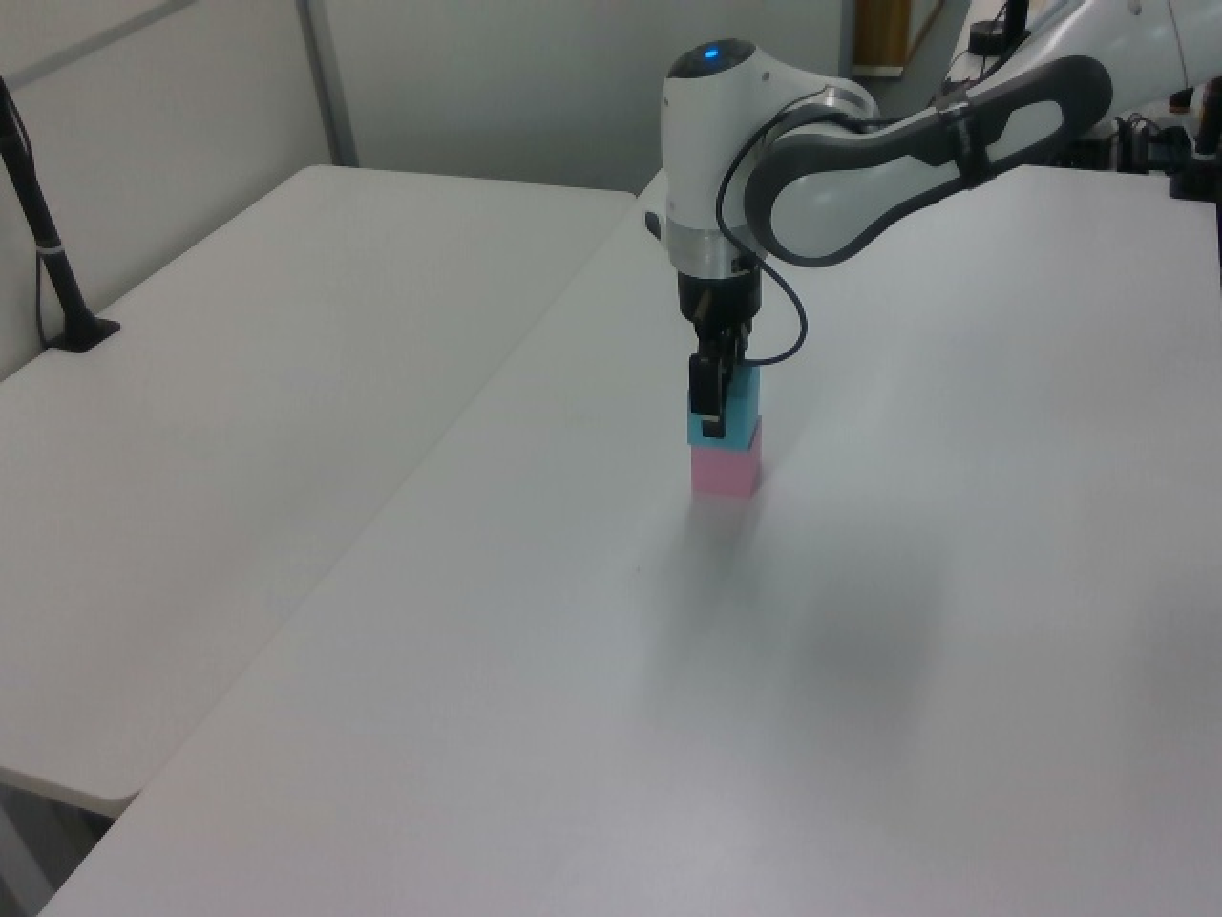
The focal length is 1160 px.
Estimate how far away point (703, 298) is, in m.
1.017
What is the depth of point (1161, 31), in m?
0.787
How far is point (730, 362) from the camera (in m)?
1.061
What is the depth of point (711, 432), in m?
1.091
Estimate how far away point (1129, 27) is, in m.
0.789
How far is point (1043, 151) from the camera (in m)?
0.819
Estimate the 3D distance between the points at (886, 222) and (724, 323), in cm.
20.8
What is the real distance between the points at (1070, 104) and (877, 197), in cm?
14.0
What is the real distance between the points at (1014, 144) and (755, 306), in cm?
28.2
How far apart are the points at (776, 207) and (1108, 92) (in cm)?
23.7
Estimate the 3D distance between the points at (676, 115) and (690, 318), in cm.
19.2
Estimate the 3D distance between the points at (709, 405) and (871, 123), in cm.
28.3
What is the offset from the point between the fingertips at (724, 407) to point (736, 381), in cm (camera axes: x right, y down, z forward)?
1.4, -2.8, 2.6
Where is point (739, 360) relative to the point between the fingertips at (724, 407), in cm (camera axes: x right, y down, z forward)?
1.6, -4.7, 0.8
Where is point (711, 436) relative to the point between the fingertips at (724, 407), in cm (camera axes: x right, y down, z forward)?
-1.7, 2.9, -4.1
